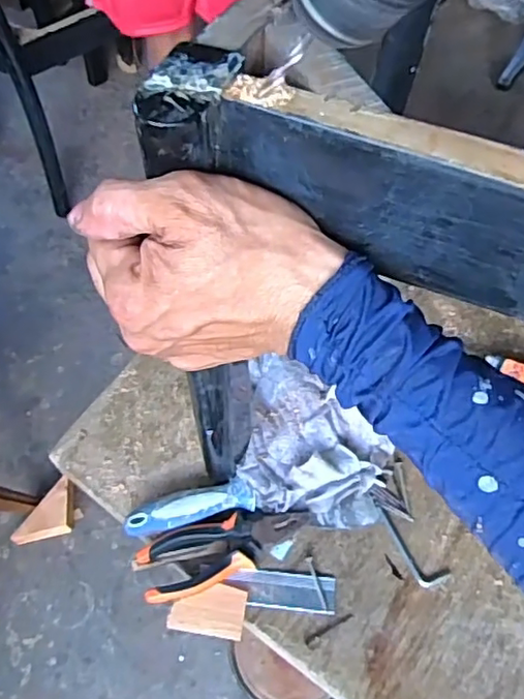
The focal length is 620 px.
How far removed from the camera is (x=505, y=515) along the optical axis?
23.5 centimetres

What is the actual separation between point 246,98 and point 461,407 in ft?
0.48

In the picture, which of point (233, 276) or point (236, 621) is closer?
point (233, 276)

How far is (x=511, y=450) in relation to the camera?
0.23 metres

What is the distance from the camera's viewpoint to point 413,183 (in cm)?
23.9

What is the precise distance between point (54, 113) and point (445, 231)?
5.221ft

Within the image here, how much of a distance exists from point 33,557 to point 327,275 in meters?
0.98

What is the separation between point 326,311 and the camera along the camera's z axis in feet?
0.82

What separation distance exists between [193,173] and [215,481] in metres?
0.40

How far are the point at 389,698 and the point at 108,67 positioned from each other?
65.13 inches

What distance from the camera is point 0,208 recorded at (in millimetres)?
1431

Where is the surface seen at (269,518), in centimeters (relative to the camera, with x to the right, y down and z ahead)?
(0.6, 15.5, 57.6)

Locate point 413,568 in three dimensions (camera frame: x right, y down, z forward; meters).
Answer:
(0.135, 0.195, 0.572)

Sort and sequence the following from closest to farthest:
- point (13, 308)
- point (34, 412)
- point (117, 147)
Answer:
point (34, 412) → point (13, 308) → point (117, 147)

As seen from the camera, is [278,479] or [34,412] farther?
[34,412]

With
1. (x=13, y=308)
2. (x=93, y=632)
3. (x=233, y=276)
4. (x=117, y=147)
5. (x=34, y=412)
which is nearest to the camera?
(x=233, y=276)

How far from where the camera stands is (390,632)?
0.55 m

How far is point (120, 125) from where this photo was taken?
5.275 ft

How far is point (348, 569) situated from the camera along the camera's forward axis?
572 millimetres

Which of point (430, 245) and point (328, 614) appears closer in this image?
point (430, 245)

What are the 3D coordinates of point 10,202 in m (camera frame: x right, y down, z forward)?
(-0.605, -0.355, 1.434)

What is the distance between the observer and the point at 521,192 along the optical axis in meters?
0.22

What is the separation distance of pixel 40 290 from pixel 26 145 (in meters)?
0.47
